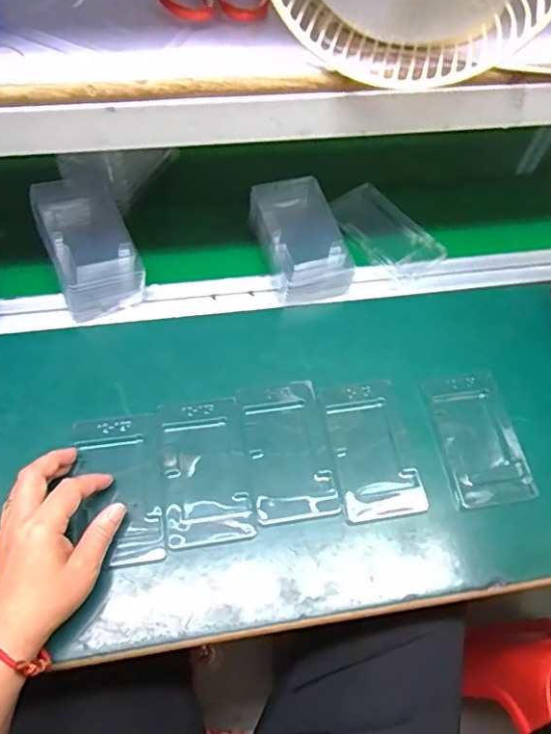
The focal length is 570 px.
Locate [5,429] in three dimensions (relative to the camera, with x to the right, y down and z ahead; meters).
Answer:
(-0.240, 0.055, 0.503)

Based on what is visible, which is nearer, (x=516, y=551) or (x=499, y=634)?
(x=516, y=551)

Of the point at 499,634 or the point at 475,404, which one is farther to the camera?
the point at 499,634

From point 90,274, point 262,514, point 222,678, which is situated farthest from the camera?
point 222,678

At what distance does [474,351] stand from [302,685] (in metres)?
0.371

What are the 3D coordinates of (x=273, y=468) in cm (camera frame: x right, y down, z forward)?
(-0.2, 9.0, 50.4)

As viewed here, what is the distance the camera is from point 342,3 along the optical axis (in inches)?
15.21

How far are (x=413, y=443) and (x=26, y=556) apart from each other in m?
0.333

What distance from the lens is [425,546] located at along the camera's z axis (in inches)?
19.06

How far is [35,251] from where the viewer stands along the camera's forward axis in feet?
2.080

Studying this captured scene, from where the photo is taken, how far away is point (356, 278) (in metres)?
0.614

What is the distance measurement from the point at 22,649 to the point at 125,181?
1.479ft

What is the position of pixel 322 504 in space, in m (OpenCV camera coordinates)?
(0.040, 0.119, 0.494)

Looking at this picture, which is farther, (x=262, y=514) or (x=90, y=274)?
(x=90, y=274)

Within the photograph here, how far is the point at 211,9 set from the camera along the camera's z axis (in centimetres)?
43.2

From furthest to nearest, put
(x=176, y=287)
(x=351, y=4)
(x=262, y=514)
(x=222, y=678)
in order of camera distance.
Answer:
(x=222, y=678)
(x=176, y=287)
(x=262, y=514)
(x=351, y=4)

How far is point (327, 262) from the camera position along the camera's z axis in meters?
0.581

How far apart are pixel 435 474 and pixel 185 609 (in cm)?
24.3

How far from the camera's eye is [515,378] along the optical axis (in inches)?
22.18

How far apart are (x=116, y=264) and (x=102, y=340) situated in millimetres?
75

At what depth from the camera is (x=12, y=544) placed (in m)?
0.408

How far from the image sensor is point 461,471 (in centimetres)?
51.6

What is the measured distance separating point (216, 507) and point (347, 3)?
0.391m
